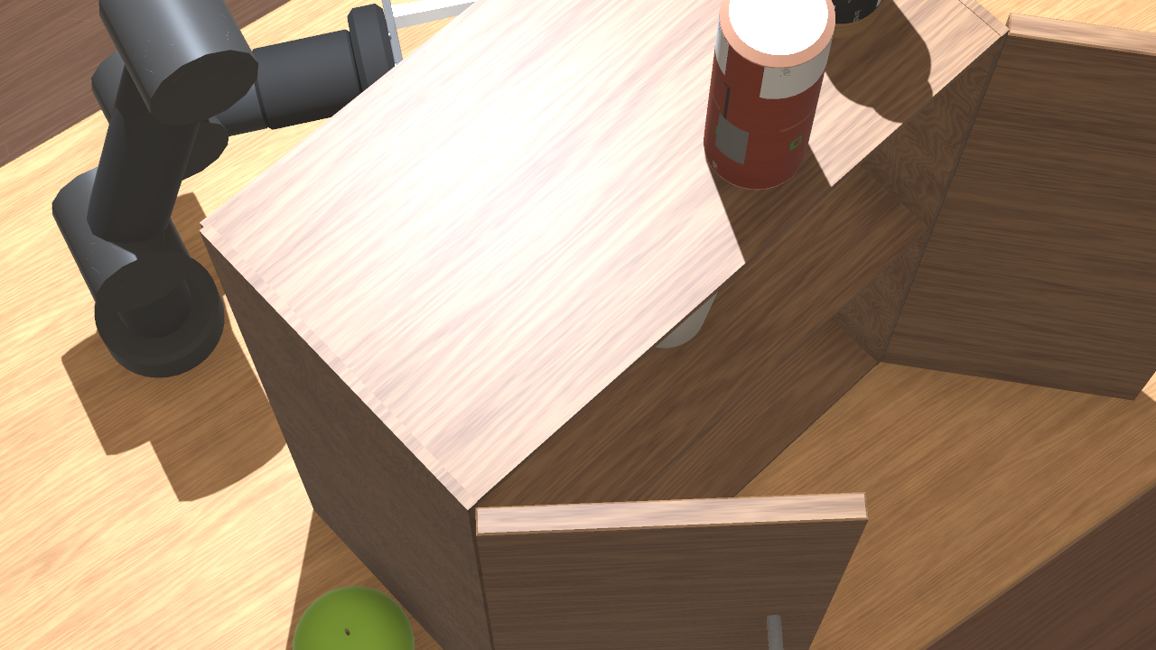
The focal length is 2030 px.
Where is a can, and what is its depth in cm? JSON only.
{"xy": [766, 88], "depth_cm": 93.4}
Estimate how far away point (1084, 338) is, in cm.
141.6
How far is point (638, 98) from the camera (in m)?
1.057
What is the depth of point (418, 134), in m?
1.049
